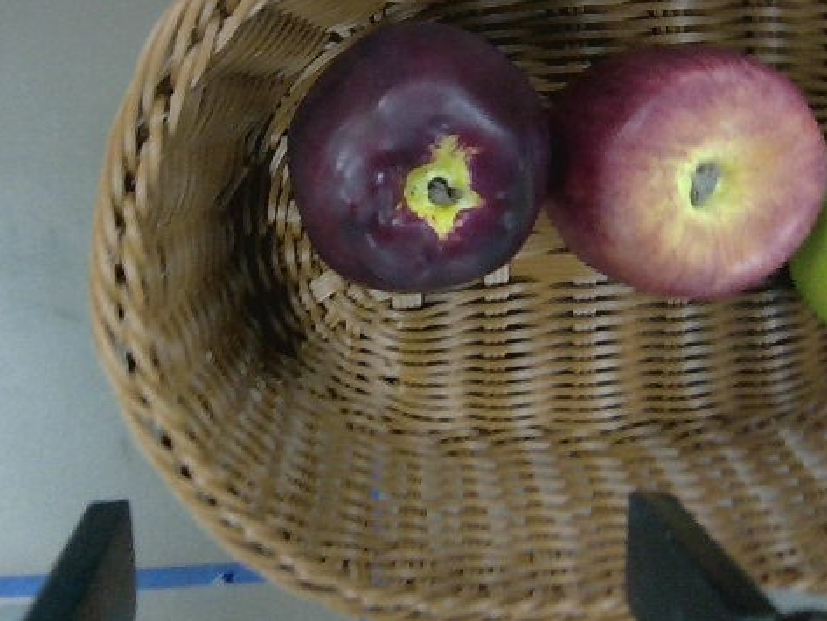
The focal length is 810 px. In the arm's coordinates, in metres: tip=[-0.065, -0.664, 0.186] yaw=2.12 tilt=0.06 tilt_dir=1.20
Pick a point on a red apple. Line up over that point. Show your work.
Red apple: at (689, 182)
Where the gripper would land: (334, 317)
Gap right in the image ≈ 0.097 m
Gap up in the image ≈ 0.055 m
Image right, in the arm's axes = (cos(yaw), sin(yaw)) = (cos(2.12), sin(2.12)) = (-0.522, 0.853)
Image up, in the arm's axes = (-sin(yaw), cos(yaw)) = (-0.853, -0.522)
Move = gap right · image right + gap up · image up = 0.097 · (-0.522, 0.853) + 0.055 · (-0.853, -0.522) = (-0.098, 0.054) m
New position = tip + move = (-0.065, -0.664) + (-0.098, 0.054) = (-0.163, -0.610) m
Distance to move = √((-0.098)² + 0.054²) = 0.112 m
Lined up before the move (within 0.02 m)? 0.112 ≥ 0.02, so no
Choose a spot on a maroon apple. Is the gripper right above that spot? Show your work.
Maroon apple: at (418, 139)
Where the gripper would land: (334, 317)
Gap right in the image ≈ 0.019 m
Gap up in the image ≈ 0.070 m
Image right, in the arm's axes = (cos(yaw), sin(yaw)) = (cos(2.12), sin(2.12)) = (-0.522, 0.853)
Image up, in the arm's axes = (-sin(yaw), cos(yaw)) = (-0.853, -0.522)
Move = gap right · image right + gap up · image up = 0.019 · (-0.522, 0.853) + 0.070 · (-0.853, -0.522) = (-0.070, -0.020) m
New position = tip + move = (-0.065, -0.664) + (-0.070, -0.020) = (-0.135, -0.684) m
Distance to move = √((-0.070)² + (-0.020)²) = 0.073 m
Lined up (within 0.02 m)? 0.073 ≥ 0.02, so no
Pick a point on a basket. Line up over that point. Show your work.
Basket: at (418, 459)
Where the gripper would land: (334, 317)
Gap right in the image ≈ 0.029 m
Gap up in the image ≈ -0.052 m
Image right, in the arm's axes = (cos(yaw), sin(yaw)) = (cos(2.12), sin(2.12)) = (-0.522, 0.853)
Image up, in the arm's axes = (-sin(yaw), cos(yaw)) = (-0.853, -0.522)
Move = gap right · image right + gap up · image up = 0.029 · (-0.522, 0.853) + (-0.052) · (-0.853, -0.522) = (0.029, 0.052) m
New position = tip + move = (-0.065, -0.664) + (0.029, 0.052) = (-0.036, -0.612) m
Distance to move = √(0.029² + 0.052²) = 0.060 m
Lined up before the move (within 0.02 m)? 0.060 ≥ 0.02, so no
